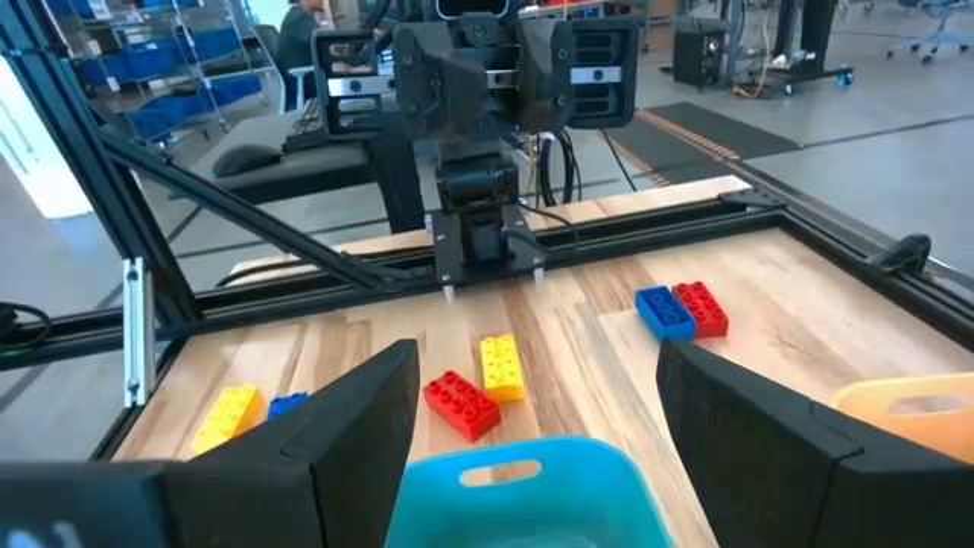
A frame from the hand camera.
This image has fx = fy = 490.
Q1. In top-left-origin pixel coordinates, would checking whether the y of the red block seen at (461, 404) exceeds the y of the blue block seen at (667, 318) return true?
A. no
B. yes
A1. B

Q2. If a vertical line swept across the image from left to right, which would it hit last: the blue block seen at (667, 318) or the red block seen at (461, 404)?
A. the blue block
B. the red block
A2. A

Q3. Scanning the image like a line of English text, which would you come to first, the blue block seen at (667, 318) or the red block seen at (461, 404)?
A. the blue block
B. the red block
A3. B

